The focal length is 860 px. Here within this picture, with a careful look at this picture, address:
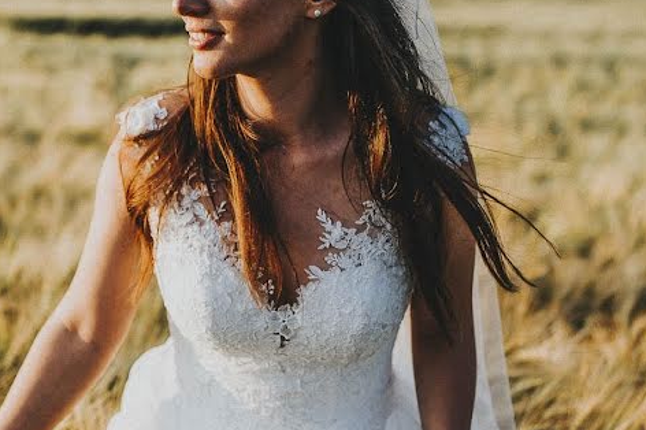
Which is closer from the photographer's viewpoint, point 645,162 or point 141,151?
point 141,151

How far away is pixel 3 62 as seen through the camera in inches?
398

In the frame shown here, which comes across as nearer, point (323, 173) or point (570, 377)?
point (323, 173)

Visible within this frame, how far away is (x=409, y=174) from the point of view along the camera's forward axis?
1729mm

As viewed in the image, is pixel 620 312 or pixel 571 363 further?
pixel 620 312

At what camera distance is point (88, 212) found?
4096 millimetres

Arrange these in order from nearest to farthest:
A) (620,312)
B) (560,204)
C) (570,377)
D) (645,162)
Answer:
(570,377) → (620,312) → (560,204) → (645,162)

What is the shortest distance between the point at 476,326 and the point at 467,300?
16.4 inches

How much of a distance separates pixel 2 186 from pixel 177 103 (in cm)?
322

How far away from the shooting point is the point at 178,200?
1678 mm

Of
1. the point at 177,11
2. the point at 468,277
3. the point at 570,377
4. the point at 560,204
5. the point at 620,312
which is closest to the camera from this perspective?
the point at 177,11

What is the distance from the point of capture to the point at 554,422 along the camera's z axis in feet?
8.47

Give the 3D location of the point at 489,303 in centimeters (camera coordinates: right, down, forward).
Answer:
(43, 23, 227)

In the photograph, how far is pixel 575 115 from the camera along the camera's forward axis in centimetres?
830

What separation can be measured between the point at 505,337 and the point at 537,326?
7.1 inches

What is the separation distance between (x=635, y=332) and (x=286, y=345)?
1666 mm

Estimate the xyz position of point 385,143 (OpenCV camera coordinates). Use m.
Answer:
(0.12, -0.14, 1.72)

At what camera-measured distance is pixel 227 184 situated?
5.62ft

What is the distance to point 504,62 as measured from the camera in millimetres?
11721

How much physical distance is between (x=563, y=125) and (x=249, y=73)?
21.9ft

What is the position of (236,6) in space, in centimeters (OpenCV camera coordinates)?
(-15, -37, 152)

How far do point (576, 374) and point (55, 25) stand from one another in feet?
46.1

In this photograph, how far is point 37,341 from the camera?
175cm
